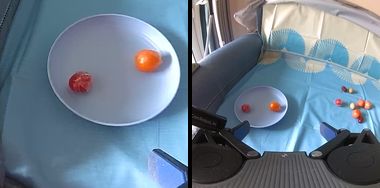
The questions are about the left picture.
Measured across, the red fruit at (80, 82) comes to 0.034 meters.
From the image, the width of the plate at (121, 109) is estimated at 0.196 meters.
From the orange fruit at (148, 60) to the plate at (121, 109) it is 0.082 meters.
